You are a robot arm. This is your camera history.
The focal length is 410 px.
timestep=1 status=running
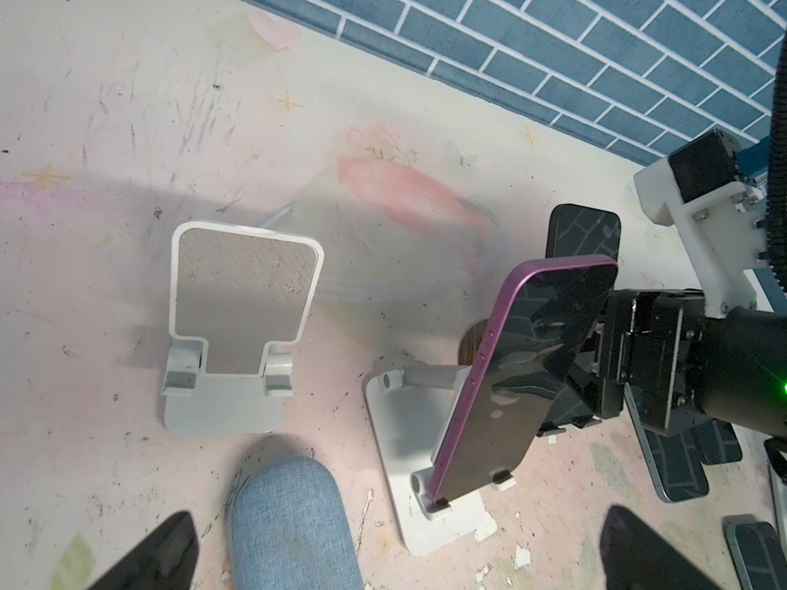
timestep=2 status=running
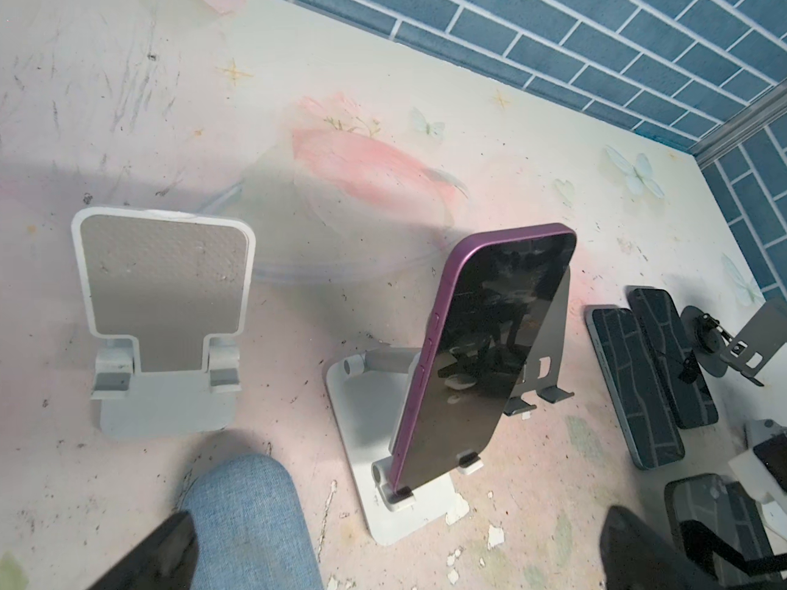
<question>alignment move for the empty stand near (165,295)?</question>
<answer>left by 10.4 centimeters, up by 0.1 centimeters</answer>
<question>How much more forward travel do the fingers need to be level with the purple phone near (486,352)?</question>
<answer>roughly 9.6 centimeters</answer>
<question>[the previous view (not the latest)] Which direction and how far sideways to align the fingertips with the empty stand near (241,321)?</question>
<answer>left by 7.8 centimeters</answer>
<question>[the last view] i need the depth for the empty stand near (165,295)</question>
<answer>roughly 19.0 centimeters</answer>
